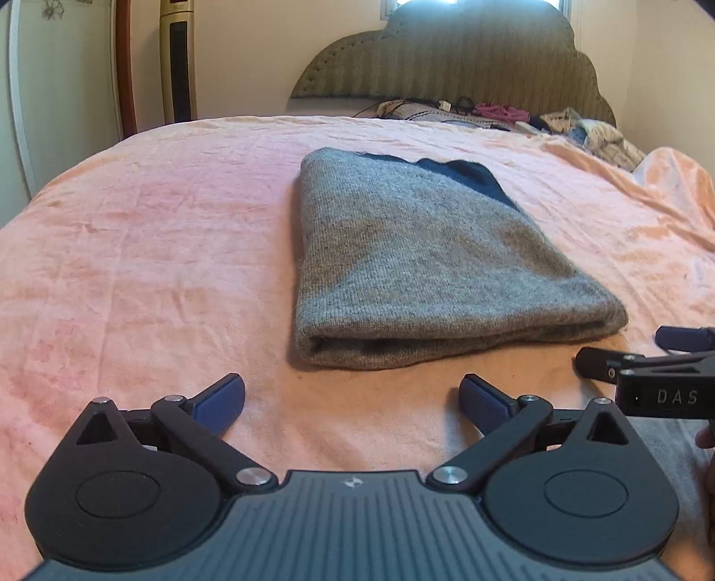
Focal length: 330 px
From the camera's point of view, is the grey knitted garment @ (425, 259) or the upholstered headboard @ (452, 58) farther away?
The upholstered headboard

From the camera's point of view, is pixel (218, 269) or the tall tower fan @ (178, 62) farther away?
The tall tower fan @ (178, 62)

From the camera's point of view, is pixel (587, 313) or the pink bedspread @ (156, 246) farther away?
The pink bedspread @ (156, 246)

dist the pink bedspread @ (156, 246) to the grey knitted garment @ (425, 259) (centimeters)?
19.8 cm

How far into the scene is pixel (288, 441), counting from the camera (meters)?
0.123 m

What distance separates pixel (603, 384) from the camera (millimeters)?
147 mm

